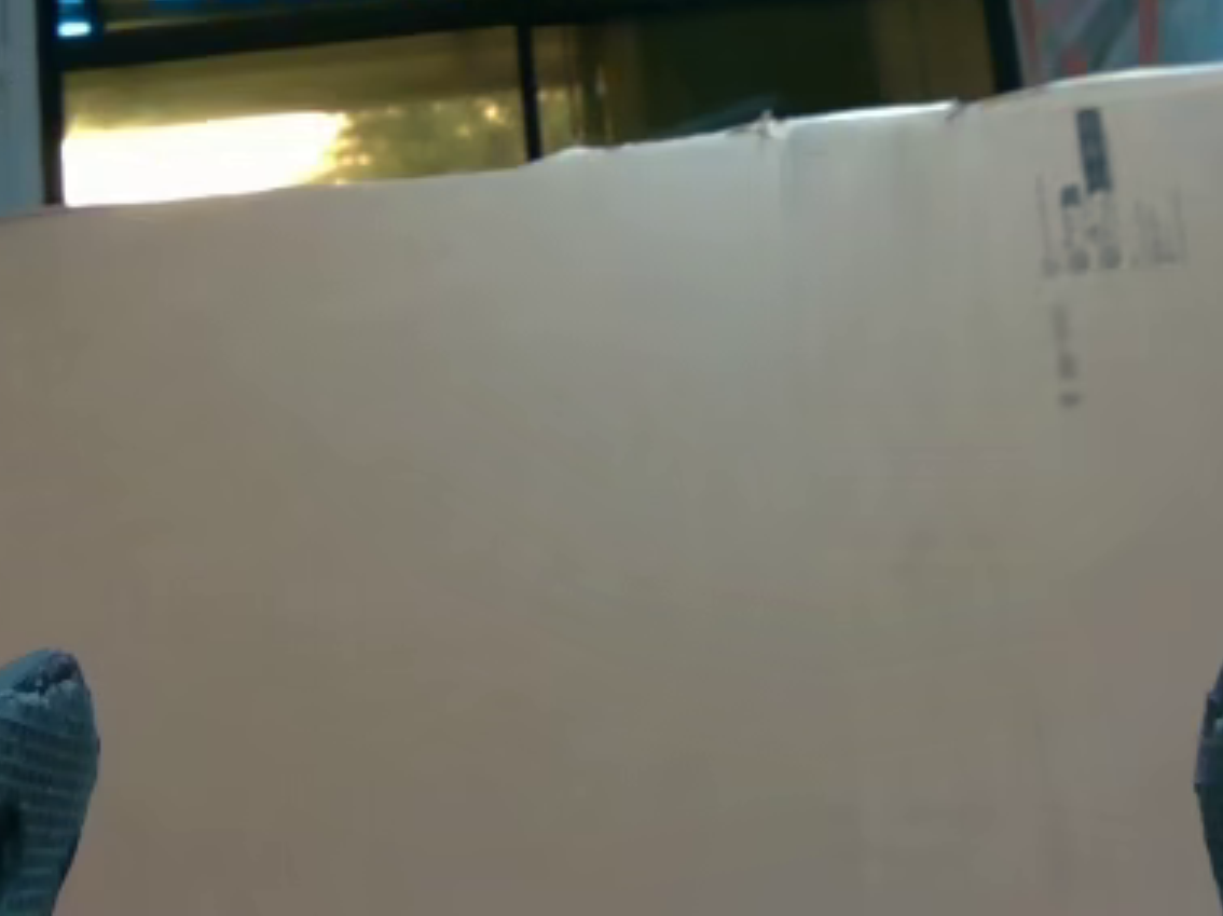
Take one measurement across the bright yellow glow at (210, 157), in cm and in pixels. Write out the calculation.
Physical size: about 70.4 cm
Edge pixels: (61, 170), (335, 147)
Size in pixels = sqrt((335 - 61)^2 + (170 - 147)^2) = 275 px
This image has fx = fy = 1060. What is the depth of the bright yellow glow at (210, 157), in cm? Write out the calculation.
Distance = focal length * physical size / size in pixels = 1060 * 70.4 / 275 = 271.4 cm
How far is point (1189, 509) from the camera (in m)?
0.772
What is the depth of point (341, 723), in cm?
79.8
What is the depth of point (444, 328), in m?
0.818
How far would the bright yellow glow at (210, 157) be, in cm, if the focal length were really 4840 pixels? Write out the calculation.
Distance = focal length * physical size / size in pixels = 4840 * 70.4 / 275 = 1239.0 cm
